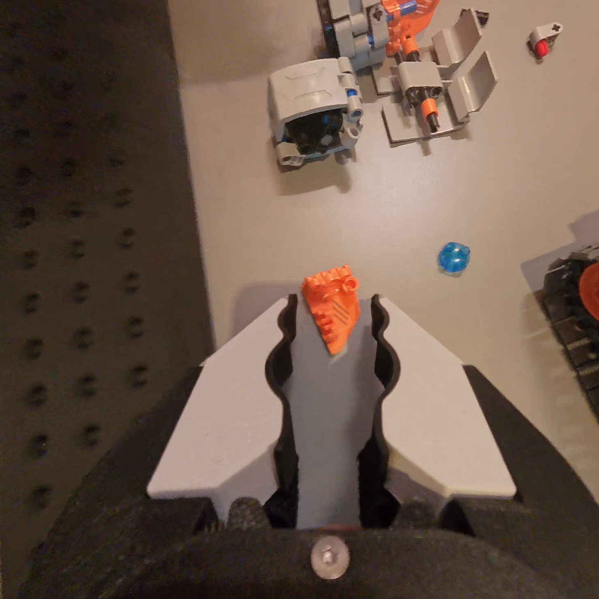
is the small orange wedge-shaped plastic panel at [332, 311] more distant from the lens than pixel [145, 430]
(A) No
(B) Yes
B

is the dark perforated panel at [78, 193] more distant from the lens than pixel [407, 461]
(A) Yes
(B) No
A

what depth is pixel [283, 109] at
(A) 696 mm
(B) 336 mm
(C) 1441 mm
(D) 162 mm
D

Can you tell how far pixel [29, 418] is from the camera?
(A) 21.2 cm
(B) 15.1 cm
B

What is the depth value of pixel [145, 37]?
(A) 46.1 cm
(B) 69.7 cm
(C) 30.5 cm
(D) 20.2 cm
D

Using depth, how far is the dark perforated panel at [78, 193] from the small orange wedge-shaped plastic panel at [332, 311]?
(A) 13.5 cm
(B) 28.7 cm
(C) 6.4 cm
A

